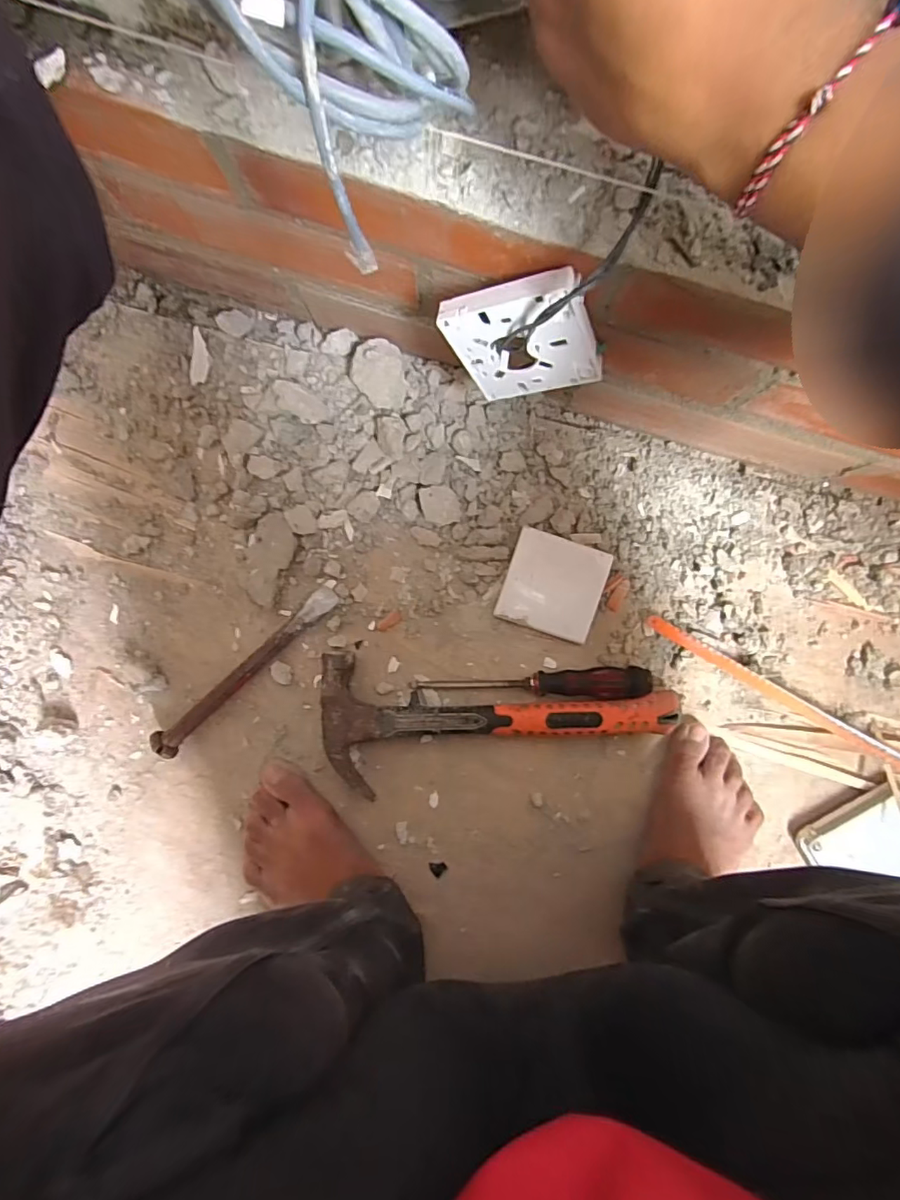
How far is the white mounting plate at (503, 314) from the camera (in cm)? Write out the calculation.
Edges: (447, 345), (585, 306)
True size across the line of sight: about 9.5 cm
Size in pixels = sqrt((585 - 447)^2 + (345 - 306)^2) = 143 px
Focal length: about 530 px
Depth = focal length * true size / size in pixels = 530 * 9.5 / 143 = 35.2 cm
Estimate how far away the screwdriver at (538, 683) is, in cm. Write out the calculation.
Edges: (414, 684), (654, 684)
True size across the line of sight: about 21.4 cm
Size in pixels = 654 - 414 = 240 px
Depth = focal length * true size / size in pixels = 530 * 21.4 / 240 = 47.3 cm
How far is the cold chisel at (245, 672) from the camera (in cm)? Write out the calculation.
Edges: (154, 753), (332, 590)
True size across the line of sight: about 21.5 cm
Size in pixels = sqrt((332 - 154)^2 + (753 - 590)^2) = 241 px
Depth = focal length * true size / size in pixels = 530 * 21.5 / 241 = 47.3 cm
